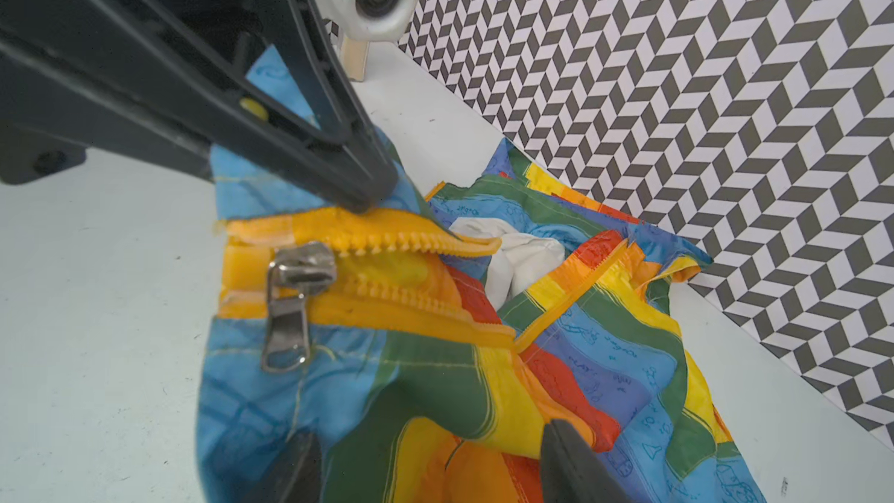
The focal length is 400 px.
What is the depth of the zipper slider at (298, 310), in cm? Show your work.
Real size ≈ 2.5 cm
Edges: (294, 368), (303, 245)
Size in the image = √((303 - 294)² + (368 - 245)²) = 123 px
Depth = focal length · real size / size in the image = 400 · 2.5 / 123 = 8.1 cm
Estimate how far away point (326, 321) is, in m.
0.09
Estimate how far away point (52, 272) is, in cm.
36.6
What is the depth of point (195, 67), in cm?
8.0
